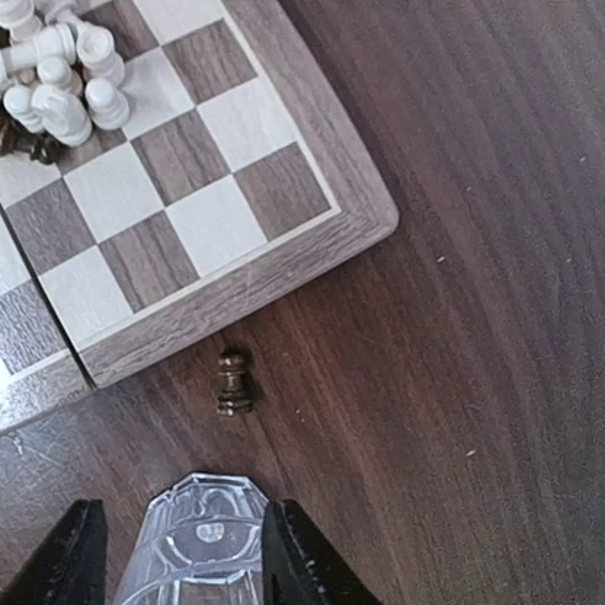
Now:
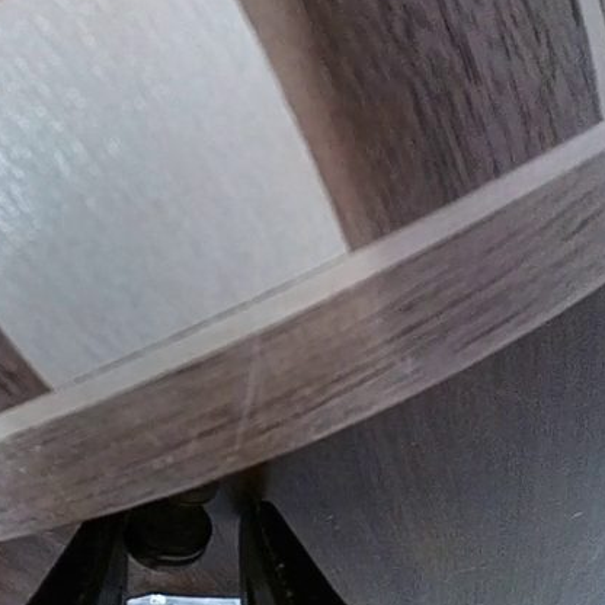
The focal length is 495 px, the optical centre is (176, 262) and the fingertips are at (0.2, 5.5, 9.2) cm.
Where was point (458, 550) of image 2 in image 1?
[383, 459]
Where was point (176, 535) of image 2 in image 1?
[231, 374]
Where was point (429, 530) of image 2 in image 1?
[357, 433]
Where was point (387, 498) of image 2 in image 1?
[326, 403]
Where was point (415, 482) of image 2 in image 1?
[337, 392]
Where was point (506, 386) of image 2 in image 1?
[365, 332]
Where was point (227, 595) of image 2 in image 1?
[245, 478]
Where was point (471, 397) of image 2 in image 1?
[348, 338]
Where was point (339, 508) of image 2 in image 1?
[300, 404]
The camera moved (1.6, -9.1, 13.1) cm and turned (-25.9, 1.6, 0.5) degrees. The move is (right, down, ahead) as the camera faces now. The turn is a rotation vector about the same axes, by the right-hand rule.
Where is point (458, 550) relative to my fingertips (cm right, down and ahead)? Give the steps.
Match in image 1: (383, 459)
Lens distortion: too large to triangulate
Depth ≈ 11.3 cm
Right of the camera ≈ 8.4 cm
Down from the camera ≈ 8.6 cm
From the fingertips = (right, down, depth) − fingertips = (8.4, 8.6, 11.3) − (0.2, 5.5, 9.2) = (8.2, 3.1, 2.1) cm
Would closing now pinch that exact spot? no
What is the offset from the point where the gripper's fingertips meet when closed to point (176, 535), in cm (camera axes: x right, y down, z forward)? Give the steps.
Match in image 1: (231, 374)
Lens distortion: significant, but it mostly cancels in the depth
Without the rotation = (231, 374) rotated by (25.9, -1.6, -0.5) degrees = (217, 146)
Shift in y = 146 − 535 = -389 px
Pixels from centre = 146 − 262 = -116 px
Depth = (focal length × move down − pixels from centre × move ahead) / shift = (495 × (-9.1) − (-116) × 13.1) / (-389) = (-4504.5 − (-1519.6)) / (-389) = -2984.9 / (-389) = 7.7 cm
Right of the camera ≈ 0.0 cm
Down from the camera ≈ 4.7 cm
From the fingertips = (right, down, depth) − fingertips = (0.0, 4.7, 7.7) − (0.2, 5.5, 9.2) = (-0.2, -0.8, -1.5) cm
Would closing now pinch that exact spot? maybe
